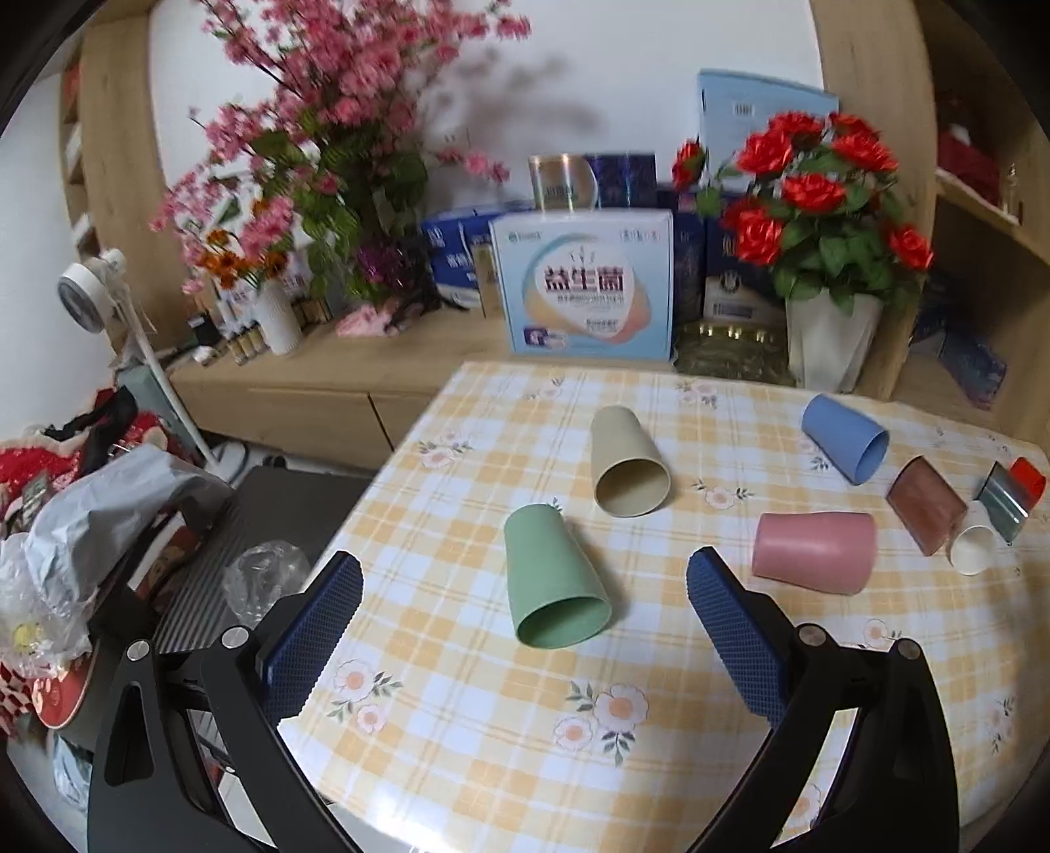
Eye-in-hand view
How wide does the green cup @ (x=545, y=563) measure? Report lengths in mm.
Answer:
roughly 61 mm
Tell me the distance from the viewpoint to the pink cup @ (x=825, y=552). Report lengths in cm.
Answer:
roughly 23.8 cm
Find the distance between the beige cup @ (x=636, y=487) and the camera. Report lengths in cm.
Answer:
roughly 38.1 cm
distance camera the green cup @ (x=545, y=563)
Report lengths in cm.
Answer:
roughly 27.3 cm
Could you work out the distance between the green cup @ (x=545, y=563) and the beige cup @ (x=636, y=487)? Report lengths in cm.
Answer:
roughly 14.9 cm
